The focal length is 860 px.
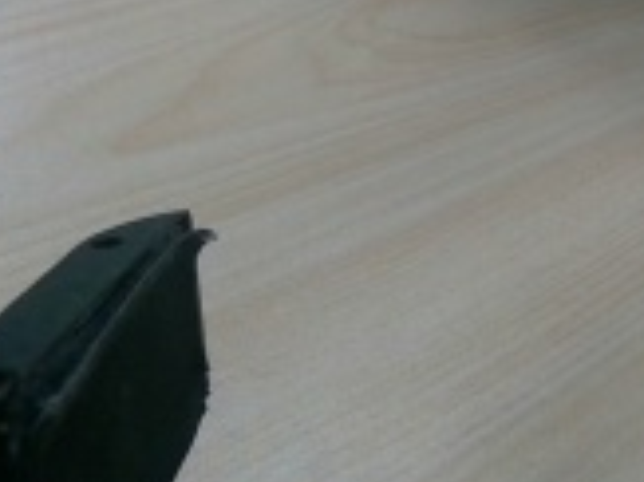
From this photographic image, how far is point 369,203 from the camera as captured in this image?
20.0 cm

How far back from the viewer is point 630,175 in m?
0.21

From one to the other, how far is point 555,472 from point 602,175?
0.09 metres

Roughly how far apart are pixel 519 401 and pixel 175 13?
0.476ft

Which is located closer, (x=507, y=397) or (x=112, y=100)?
(x=507, y=397)

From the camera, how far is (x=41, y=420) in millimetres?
69

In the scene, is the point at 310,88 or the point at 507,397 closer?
the point at 507,397

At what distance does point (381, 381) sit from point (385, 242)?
3.6 centimetres

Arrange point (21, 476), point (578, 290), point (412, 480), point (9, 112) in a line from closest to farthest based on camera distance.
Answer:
point (21, 476) → point (412, 480) → point (578, 290) → point (9, 112)

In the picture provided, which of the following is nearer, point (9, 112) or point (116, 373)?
point (116, 373)

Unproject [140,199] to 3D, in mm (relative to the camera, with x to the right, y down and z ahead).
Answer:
(-38, -9, 194)

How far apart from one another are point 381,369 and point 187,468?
0.04m

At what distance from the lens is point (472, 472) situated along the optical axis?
155 millimetres

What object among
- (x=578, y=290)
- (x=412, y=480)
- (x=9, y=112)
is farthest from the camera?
(x=9, y=112)

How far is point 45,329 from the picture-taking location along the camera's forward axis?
0.244 feet

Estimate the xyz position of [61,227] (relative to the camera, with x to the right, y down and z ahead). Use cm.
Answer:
(-5.3, -0.3, 18.7)

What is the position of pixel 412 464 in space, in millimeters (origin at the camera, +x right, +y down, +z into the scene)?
(17, 40, 156)

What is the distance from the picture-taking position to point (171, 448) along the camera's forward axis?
3.64 inches

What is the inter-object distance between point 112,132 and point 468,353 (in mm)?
98

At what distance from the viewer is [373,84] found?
0.755ft

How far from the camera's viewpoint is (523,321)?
0.18 meters

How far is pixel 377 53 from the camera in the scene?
0.786 feet

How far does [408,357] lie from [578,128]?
9.3cm
